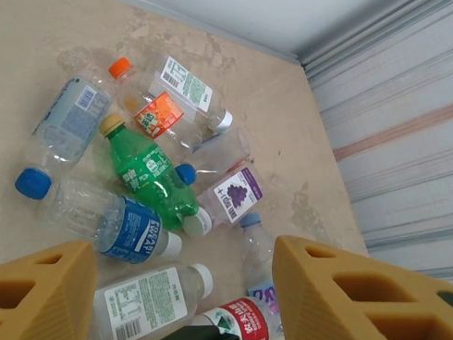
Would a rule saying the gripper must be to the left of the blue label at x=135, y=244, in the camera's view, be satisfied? no
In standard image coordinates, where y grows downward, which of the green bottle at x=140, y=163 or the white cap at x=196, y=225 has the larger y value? the white cap
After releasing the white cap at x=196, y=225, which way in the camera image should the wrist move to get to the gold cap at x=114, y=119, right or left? left
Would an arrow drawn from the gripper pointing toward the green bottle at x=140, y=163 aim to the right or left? left
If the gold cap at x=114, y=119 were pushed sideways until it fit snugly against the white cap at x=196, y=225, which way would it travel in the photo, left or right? right
